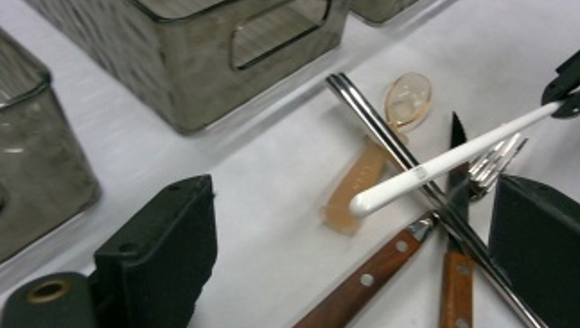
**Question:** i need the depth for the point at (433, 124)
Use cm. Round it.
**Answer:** Estimated at 26cm.

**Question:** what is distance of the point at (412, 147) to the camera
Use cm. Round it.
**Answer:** Around 24cm.

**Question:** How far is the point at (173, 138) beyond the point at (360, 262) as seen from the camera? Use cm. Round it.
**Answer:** Around 4cm, I think.

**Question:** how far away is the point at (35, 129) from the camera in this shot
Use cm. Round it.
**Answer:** I'd say 15cm.

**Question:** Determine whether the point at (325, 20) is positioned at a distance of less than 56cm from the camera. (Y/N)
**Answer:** Y

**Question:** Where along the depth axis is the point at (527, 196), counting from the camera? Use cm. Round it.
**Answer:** Estimated at 8cm.

